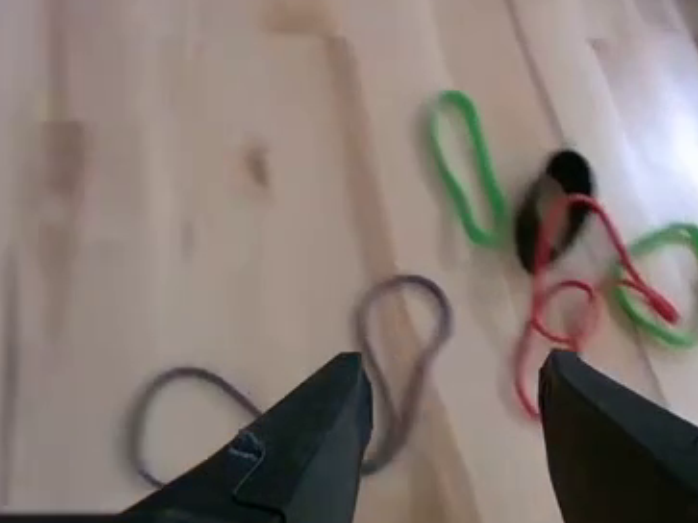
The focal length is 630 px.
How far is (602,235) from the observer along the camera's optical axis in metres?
0.27

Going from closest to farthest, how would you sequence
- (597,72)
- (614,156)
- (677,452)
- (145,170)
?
(677,452), (145,170), (614,156), (597,72)

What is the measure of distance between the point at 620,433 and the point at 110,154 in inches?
8.31

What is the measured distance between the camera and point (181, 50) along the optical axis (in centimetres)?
26.4

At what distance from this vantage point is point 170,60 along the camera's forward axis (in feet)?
0.86

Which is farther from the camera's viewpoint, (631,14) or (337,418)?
(631,14)

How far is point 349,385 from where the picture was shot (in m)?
0.09

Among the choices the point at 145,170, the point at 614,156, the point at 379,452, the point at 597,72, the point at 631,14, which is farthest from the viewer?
the point at 631,14

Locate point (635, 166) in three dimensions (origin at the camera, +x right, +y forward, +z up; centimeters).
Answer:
(13.8, 29.0, 4.6)

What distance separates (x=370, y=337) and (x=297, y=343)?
0.03 meters

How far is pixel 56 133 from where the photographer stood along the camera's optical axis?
236 millimetres

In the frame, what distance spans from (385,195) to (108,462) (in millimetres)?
137

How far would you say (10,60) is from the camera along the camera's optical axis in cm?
24.6

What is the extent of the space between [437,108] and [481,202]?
5.0 centimetres

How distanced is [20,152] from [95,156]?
2.4 cm

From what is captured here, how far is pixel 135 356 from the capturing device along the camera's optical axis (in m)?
0.21

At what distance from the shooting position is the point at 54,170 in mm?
229

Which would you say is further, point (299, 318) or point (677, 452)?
point (299, 318)

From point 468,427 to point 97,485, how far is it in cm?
11.9

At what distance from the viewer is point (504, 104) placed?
28.9 centimetres

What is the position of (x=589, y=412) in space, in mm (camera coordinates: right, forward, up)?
(32, 81, -20)

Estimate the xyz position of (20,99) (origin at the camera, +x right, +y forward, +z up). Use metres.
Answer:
(-0.119, 0.239, 0.059)

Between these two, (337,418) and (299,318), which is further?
(299,318)
